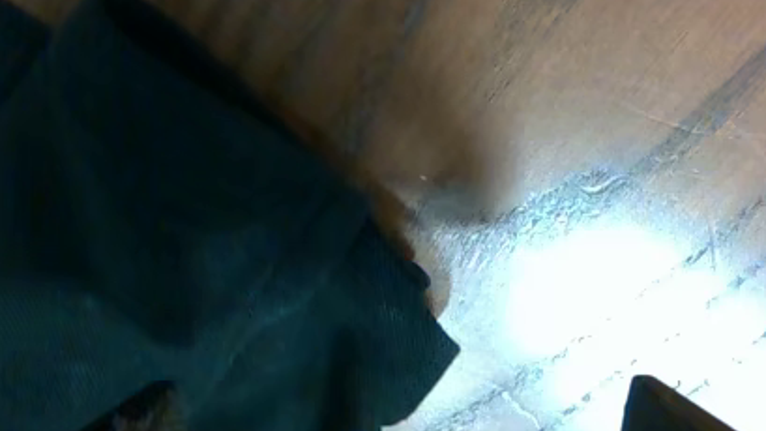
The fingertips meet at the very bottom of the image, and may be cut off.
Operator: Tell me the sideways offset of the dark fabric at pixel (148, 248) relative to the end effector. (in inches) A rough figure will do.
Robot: Left 2 in
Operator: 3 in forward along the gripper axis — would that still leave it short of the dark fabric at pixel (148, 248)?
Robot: Nope
